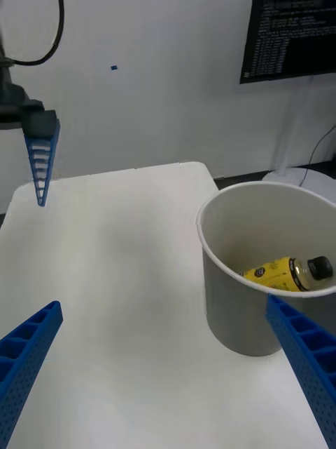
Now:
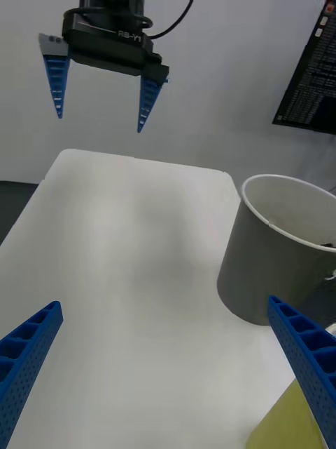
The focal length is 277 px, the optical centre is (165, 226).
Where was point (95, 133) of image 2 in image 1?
[60, 144]
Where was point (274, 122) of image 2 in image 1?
[241, 81]
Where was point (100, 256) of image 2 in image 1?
[72, 314]
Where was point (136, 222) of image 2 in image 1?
[106, 257]
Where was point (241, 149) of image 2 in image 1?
[216, 117]
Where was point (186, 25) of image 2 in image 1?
[119, 0]
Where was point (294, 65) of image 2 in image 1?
[250, 10]
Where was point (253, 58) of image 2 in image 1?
[202, 16]
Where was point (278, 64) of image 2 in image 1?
[233, 15]
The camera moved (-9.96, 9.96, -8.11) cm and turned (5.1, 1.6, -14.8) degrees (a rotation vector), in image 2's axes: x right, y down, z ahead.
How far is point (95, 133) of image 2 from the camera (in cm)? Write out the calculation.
Same point in image 1: (60, 144)
Lens distortion: small
Corrected for the turn = (60, 144) rotated by (-5.1, -1.6, 14.8) degrees = (75, 145)
Disparity in x = 75 - 95 = -20 px
Pixels from centre = 75 - 165 = -90 px
Depth = (focal length · move right - pixels from centre · move ahead) / disparity = (277 · (-9.96) - (-90) · (-8.11)) / (-20) = (-2758.92 - 729.9) / (-20) = -3488.82 / (-20) = 174.4 cm
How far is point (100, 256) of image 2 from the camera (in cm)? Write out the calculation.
Same point in image 1: (72, 314)
Lens distortion: small
Corrected for the turn = (72, 314) rotated by (-5.1, -1.6, 14.8) degrees = (37, 314)
Disparity in x = 37 - 100 = -63 px
Pixels from centre = 37 - 165 = -128 px
Depth = (focal length · move right - pixels from centre · move ahead) / disparity = (277 · (-9.96) - (-128) · (-8.11)) / (-63) = (-2758.92 - 1038.08) / (-63) = -3797 / (-63) = 60.3 cm
